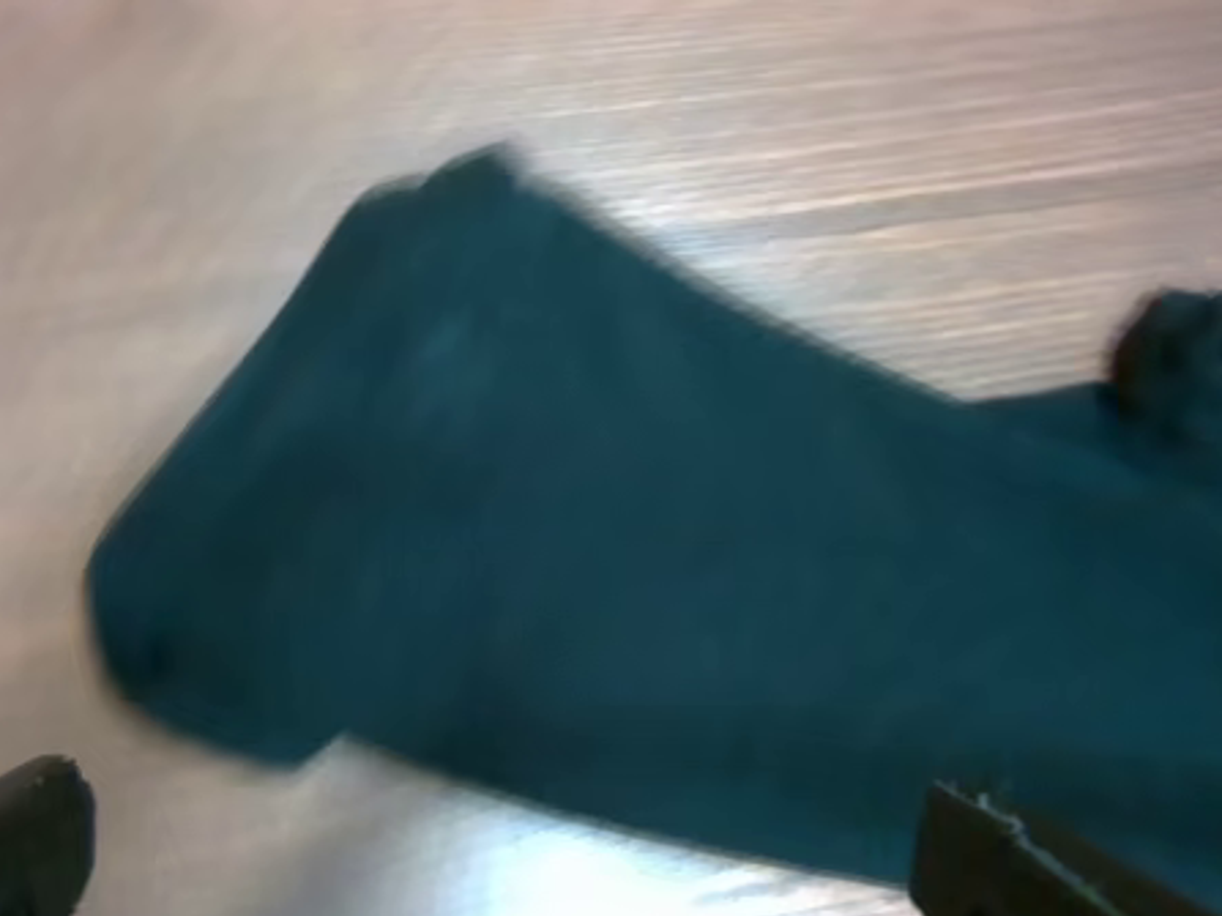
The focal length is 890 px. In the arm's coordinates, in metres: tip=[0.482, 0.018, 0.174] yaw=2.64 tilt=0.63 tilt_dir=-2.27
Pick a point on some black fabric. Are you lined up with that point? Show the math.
Black fabric: at (556, 537)
Where the gripper would land if lowered vertically: (422, 696)
Error right in the picture: about 0.041 m
Error up in the picture: about 0.049 m
Picture right, in the arm's axes = (cos(yaw), sin(yaw)) = (cos(2.64), sin(2.64)) = (-0.877, 0.481)
Picture up, in the arm's axes = (-sin(yaw), cos(yaw)) = (-0.481, -0.877)
Move = error right * picture right + error up * picture up = 0.041 * (-0.877, 0.481) + 0.049 * (-0.481, -0.877) = (-0.060, -0.023) m
New position = tip + move = (0.482, 0.018) + (-0.060, -0.023) = (0.422, -0.005) m
Length of the move = sqrt((-0.060)^2 + (-0.023)^2) = 0.064 m
Lined up (within 0.02 m)? 0.064 >= 0.02, so no
